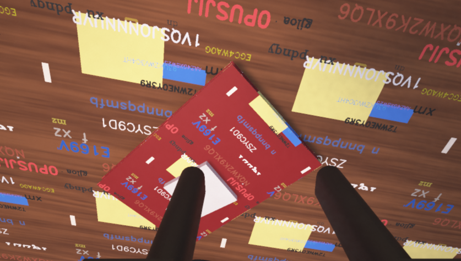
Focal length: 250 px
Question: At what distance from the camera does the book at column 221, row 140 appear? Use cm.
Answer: Approximately 23 cm

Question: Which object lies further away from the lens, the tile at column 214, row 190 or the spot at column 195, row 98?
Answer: The tile at column 214, row 190

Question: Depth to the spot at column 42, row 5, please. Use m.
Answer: Approximately 0.19 m

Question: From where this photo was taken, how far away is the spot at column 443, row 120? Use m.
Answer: Approximately 0.22 m

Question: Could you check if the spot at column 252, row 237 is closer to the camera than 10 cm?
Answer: No

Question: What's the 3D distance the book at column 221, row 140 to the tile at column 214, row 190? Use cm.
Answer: Approximately 5 cm

